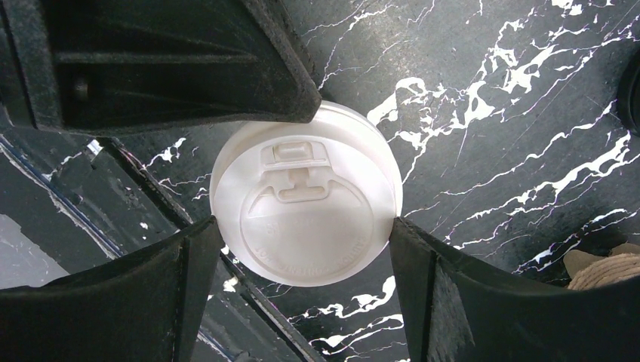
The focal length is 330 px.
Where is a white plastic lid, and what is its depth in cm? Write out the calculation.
Pixel: (302, 212)
Endpoints: (219, 224), (398, 171)
Size in the image = sqrt((398 - 219)**2 + (224 - 171)**2) = 187 px
Physical size ~ 8.0 cm
Distance = focal length * physical size / size in the image = 330 * 8.0 / 187 = 14.1 cm
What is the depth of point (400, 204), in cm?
14.4
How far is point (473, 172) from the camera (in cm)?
26.0
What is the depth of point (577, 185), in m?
0.264
